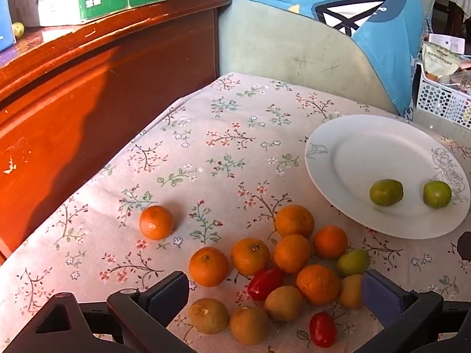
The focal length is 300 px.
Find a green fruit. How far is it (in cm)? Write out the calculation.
Position in the image: (386, 191)
Endpoints: (384, 179), (388, 205)
Size in the image = sqrt((388 - 384)**2 + (205 - 179)**2) = 26 px
True size ~ 2.6 cm
Distance from the camera = focal length * true size / size in the image = 300 * 2.6 / 26 = 30.0 cm
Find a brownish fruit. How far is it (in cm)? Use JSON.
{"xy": [249, 324], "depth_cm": 18.6}
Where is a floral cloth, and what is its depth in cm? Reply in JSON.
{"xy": [222, 157], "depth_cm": 34.2}
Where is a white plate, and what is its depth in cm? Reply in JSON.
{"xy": [352, 151], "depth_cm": 35.1}
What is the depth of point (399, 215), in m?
0.29
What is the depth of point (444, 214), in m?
0.28
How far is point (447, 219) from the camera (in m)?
0.28
